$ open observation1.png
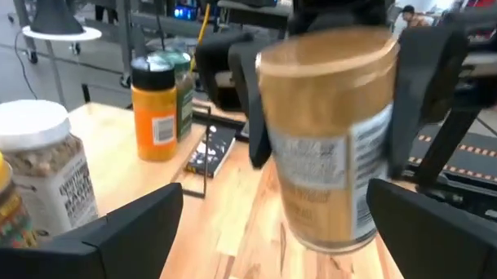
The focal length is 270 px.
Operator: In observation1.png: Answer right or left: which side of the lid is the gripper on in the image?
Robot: right
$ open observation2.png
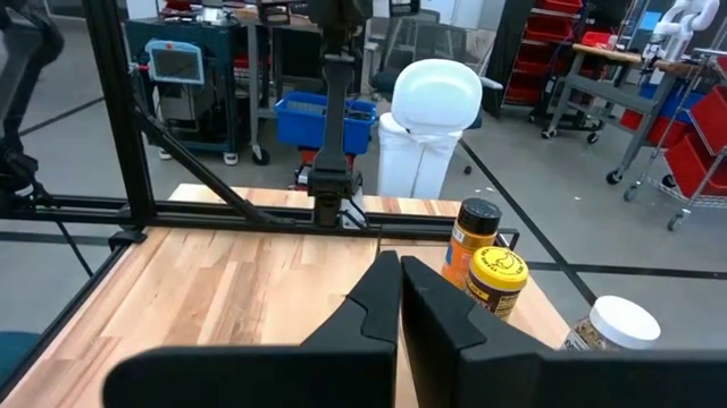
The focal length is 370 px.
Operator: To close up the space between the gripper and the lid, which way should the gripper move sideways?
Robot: right
